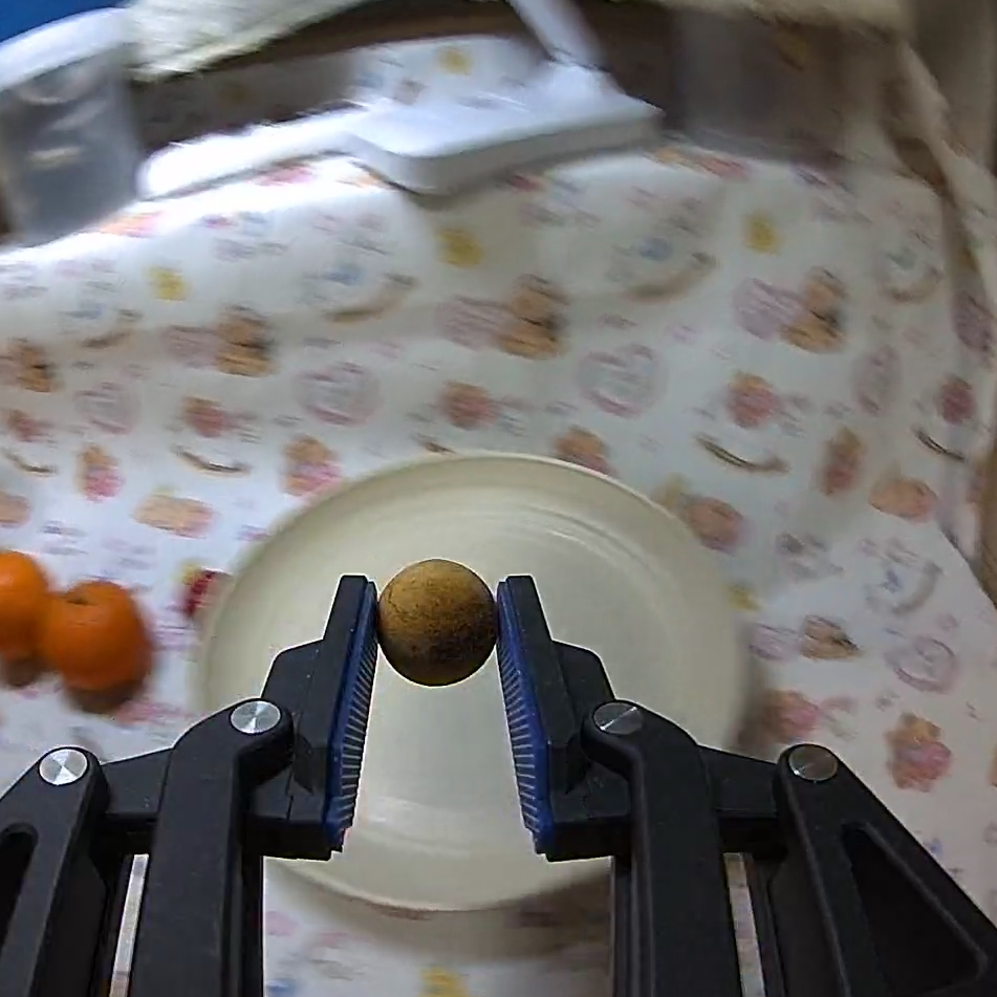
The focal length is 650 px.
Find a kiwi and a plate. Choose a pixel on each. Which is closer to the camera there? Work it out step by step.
Kiwi: pixel (433, 608), depth ≈ 11.1 cm
Plate: pixel (625, 584), depth ≈ 24.4 cm
Comparison: 11.1 < 24.4
Closer: kiwi
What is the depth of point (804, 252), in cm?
24.2
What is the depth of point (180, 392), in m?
0.307
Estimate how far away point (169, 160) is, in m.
0.293
